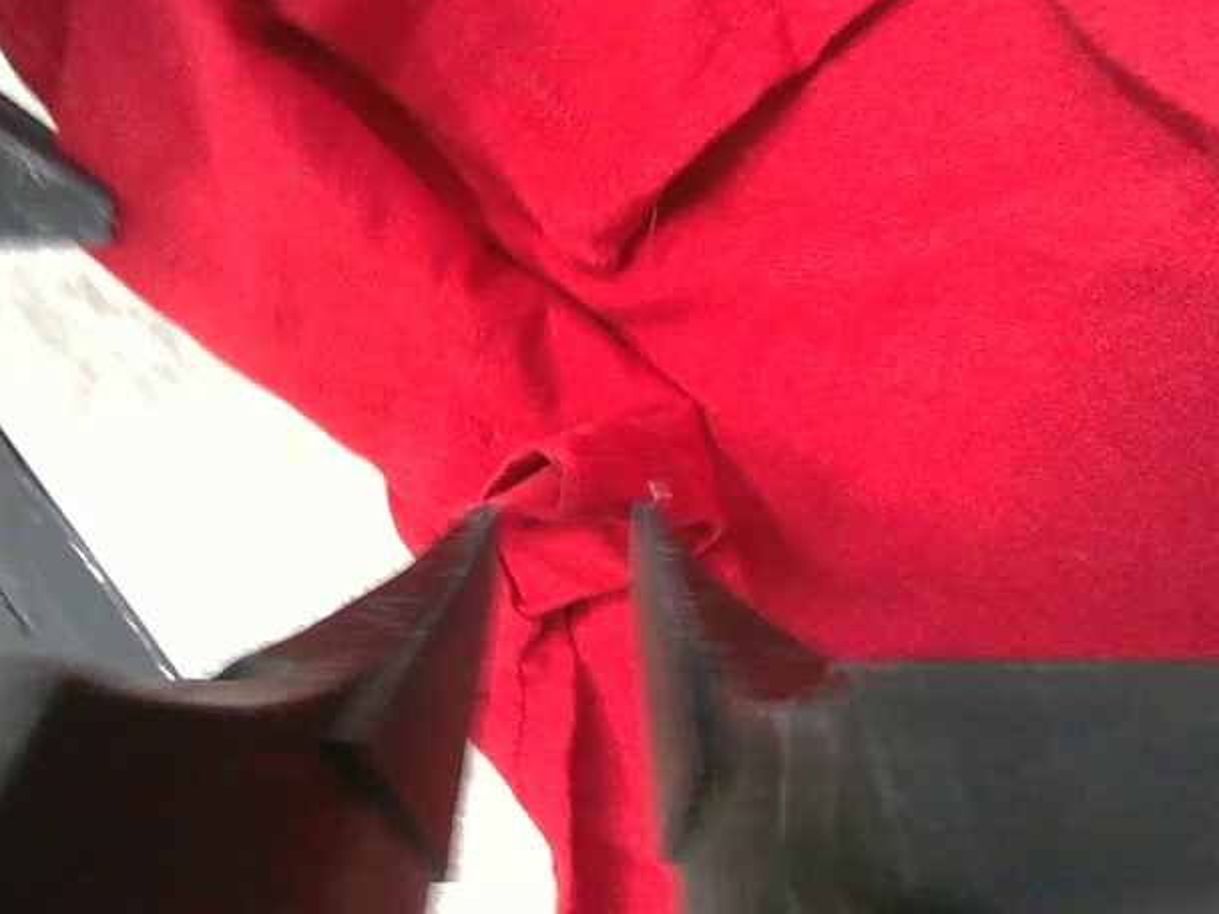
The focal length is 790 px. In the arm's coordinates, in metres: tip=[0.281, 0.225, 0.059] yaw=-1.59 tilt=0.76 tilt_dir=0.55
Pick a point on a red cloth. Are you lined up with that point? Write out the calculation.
Red cloth: at (824, 246)
Where the gripper would land, going straight down: (588, 509)
Error right in the picture ≈ 0.036 m
Error up in the picture ≈ 0.051 m
Picture right, in the arm's axes = (cos(yaw), sin(yaw)) = (cos(-1.59), sin(-1.59)) = (-0.019, -1.000)
Picture up, in the arm's axes = (-sin(yaw), cos(yaw)) = (1.000, -0.019)
Move = error right × picture right + error up × picture up = 0.036 × (-0.019, -1.000) + 0.051 × (1.000, -0.019) = (0.050, -0.037) m
Goal = tip + move = (0.281, 0.225) + (0.050, -0.037) = (0.331, 0.188) m
Distance to move = √(0.050² + (-0.037)²) = 0.062 m
Lined up (within 0.02 m)? 0.062 ≥ 0.02, so no
